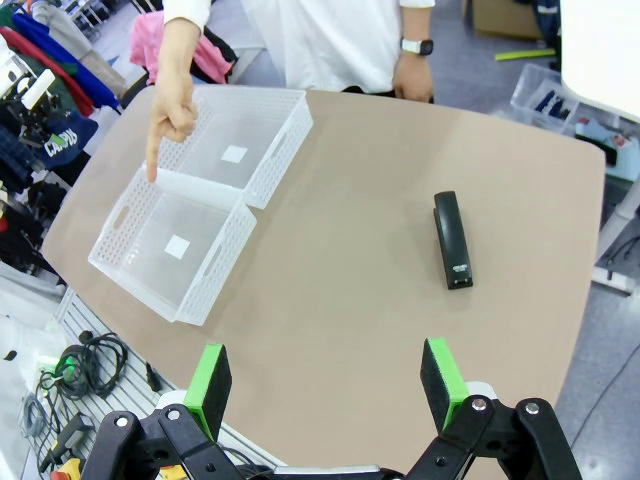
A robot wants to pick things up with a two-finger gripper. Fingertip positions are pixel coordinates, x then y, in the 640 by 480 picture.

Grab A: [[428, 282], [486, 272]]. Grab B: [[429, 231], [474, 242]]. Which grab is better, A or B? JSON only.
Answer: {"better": "B", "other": "off_balance"}

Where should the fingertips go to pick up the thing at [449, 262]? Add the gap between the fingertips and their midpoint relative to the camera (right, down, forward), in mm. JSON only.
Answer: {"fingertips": [[432, 246], [471, 240]], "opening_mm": 51, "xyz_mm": [167, -5, 441]}

